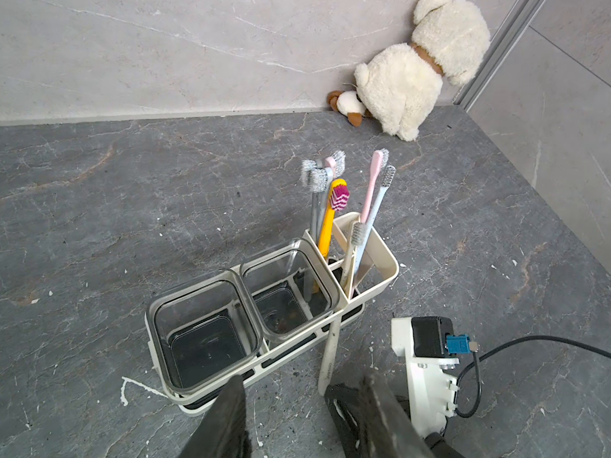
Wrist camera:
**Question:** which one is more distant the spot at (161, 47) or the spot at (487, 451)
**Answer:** the spot at (161, 47)

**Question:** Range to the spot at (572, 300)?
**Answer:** 48.4 centimetres

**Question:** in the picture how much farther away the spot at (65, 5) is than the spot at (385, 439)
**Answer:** 30.8 centimetres

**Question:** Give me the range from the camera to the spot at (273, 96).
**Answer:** 58.9 centimetres

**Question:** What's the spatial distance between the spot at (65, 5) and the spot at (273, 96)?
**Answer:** 32.3 centimetres

